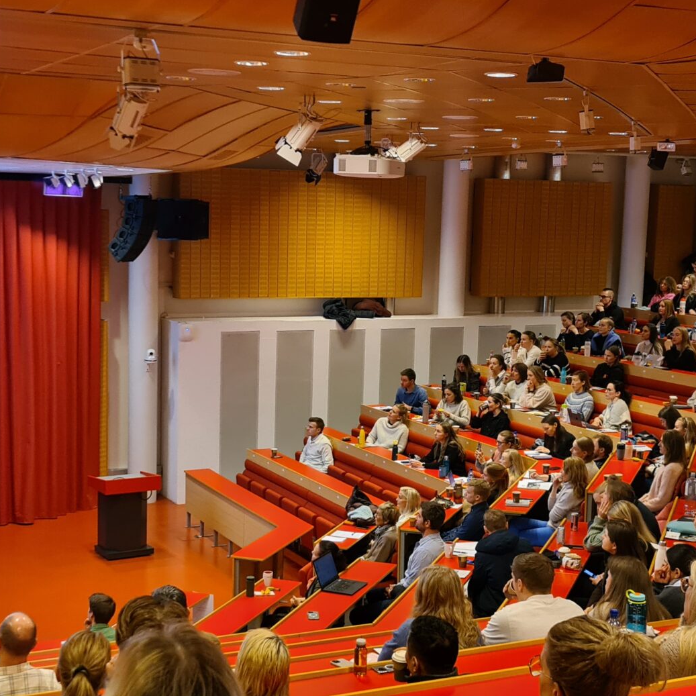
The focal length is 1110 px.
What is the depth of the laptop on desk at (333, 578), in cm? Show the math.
Edge pixels: (314, 560), (357, 593)
True size ≈ 37.5 cm
Size in pixels = sqrt((357 - 314)^2 + (593 - 560)^2) = 54 px
Distance from the camera = focal length * true size / size in pixels = 1110 * 37.5 / 54 = 770.8 cm
